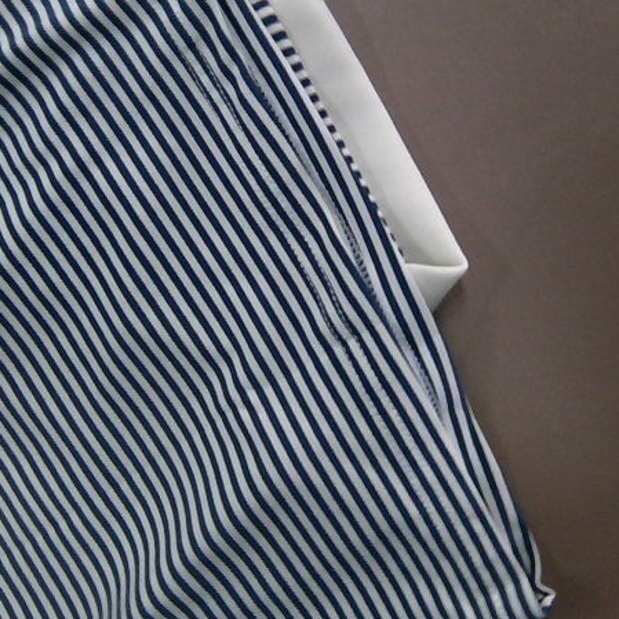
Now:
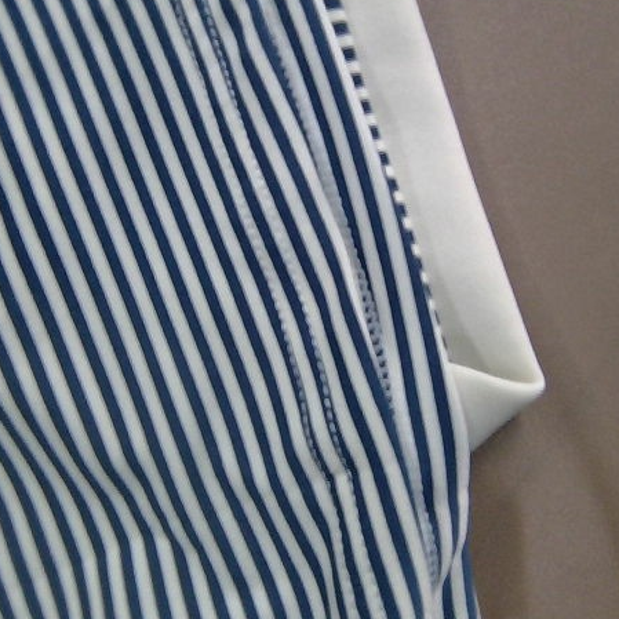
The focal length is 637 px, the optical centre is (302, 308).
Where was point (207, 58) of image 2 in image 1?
[218, 103]
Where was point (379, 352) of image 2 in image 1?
[360, 262]
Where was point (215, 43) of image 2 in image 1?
[221, 92]
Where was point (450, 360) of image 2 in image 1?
[406, 262]
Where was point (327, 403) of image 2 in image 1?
[334, 298]
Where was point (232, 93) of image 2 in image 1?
[237, 121]
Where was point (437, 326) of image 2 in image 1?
[394, 242]
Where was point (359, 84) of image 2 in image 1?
[316, 100]
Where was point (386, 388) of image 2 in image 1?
[368, 283]
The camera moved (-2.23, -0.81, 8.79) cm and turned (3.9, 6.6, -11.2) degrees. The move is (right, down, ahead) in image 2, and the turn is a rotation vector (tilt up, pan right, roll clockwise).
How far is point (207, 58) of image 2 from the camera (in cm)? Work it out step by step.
In image 1: (218, 103)
Lens distortion: small
Without the rotation = (218, 103) rotated by (-3.9, -6.6, 11.2) degrees = (182, 127)
Disparity in y = 127 - 58 = 69 px
Pixels from centre = 127 - 308 = -181 px
Depth = (focal length × move down - pixels from centre × move ahead) / disparity = (637 × (-0.81) - (-181) × 8.79) / 69 = (-515.97 - (-1590.99)) / 69 = 1075.02 / 69 = 15.6 cm
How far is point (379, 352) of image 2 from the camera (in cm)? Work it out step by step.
In image 1: (360, 262)
Lens distortion: small
Without the rotation = (360, 262) rotated by (-3.9, -6.6, 11.2) degrees = (290, 310)
Disparity in x = 290 - 379 = -89 px
Pixels from centre = 290 - 302 = -12 px
Depth = (focal length × move right - pixels from centre × move ahead) / disparity = (637 × (-2.23) - (-12) × 8.79) / (-89) = (-1420.51 - (-105.48)) / (-89) = -1315.03 / (-89) = 14.8 cm
